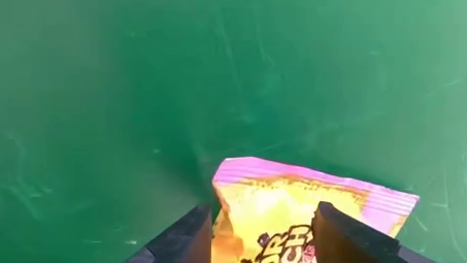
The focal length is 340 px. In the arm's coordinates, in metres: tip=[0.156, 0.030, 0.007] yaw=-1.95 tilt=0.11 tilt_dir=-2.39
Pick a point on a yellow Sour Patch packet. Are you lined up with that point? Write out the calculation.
Yellow Sour Patch packet: pixel (296, 253)
Spot straight below the gripper: (264, 207)
Offset right in the picture ≈ 0.013 m
Offset up in the picture ≈ -0.021 m
Picture right, in the arm's axes = (cos(yaw), sin(yaw)) = (cos(-1.95), sin(-1.95)) = (-0.370, -0.929)
Picture up, in the arm's axes = (-sin(yaw), cos(yaw)) = (0.929, -0.370)
Move = offset right * picture right + offset up * picture up = 0.013 * (-0.370, -0.929) + (-0.021) * (0.929, -0.370) = (-0.024, -0.004) m
New position = tip + move = (0.156, 0.030) + (-0.024, -0.004) = (0.132, 0.026) m
Distance to move = sqrt((-0.024)^2 + (-0.004)^2) = 0.024 m
Lined up (within 0.02 m)? 0.024 >= 0.02, so no
